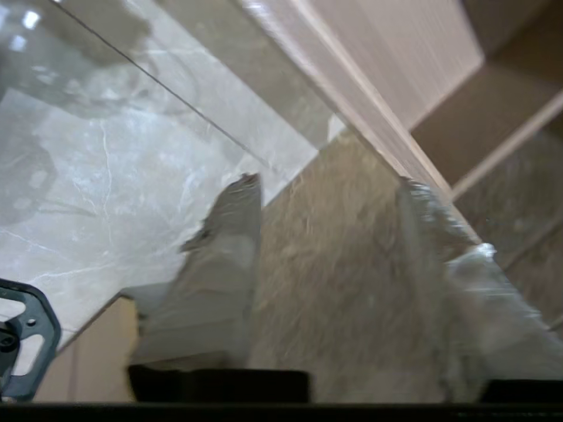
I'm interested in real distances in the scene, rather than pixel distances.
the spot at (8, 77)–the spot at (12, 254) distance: 341 mm
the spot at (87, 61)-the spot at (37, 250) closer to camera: the spot at (87, 61)
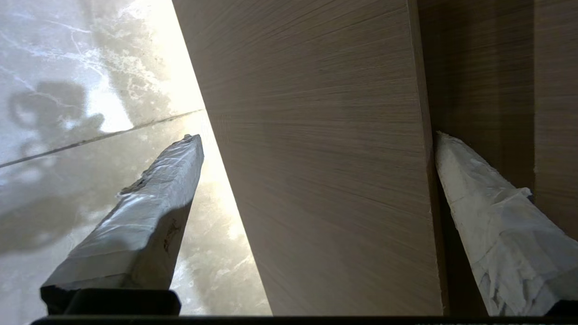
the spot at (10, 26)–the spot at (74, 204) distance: 233 mm
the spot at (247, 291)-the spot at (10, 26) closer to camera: the spot at (10, 26)
